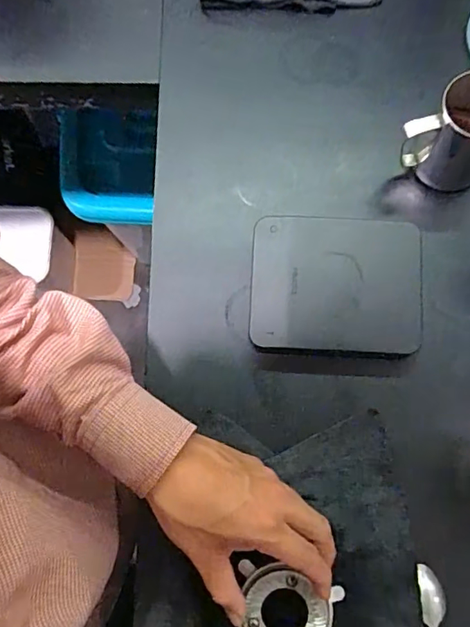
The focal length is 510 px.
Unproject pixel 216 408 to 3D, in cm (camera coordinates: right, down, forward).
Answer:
(-1.5, 9.3, 47.3)

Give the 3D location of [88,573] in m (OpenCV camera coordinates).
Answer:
(-0.106, 0.194, 0.365)

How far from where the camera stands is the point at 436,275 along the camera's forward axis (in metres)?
0.496

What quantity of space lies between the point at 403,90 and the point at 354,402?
34.5 cm

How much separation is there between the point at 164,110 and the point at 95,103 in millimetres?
87

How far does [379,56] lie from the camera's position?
0.571 m

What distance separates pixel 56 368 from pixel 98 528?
0.148m

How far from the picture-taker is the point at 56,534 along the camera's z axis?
35.9cm

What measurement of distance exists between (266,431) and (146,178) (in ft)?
2.540

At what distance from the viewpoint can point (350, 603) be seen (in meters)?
0.420

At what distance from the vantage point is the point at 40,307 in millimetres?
364

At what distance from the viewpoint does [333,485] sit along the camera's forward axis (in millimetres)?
442

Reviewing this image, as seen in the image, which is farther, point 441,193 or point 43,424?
point 441,193

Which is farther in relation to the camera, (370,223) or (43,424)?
(370,223)

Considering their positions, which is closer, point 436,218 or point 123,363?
point 123,363

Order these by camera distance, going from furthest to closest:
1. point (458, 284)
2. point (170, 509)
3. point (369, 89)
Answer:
point (369, 89) > point (458, 284) > point (170, 509)

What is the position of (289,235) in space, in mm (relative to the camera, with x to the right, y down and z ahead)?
(54, -70, 481)

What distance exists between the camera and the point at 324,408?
46.8 cm

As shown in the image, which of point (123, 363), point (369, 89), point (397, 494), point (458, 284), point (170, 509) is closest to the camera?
point (170, 509)

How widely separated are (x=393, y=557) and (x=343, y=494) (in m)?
0.069

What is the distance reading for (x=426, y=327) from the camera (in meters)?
0.487

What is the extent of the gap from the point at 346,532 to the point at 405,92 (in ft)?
1.495

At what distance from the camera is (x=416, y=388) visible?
18.46 inches
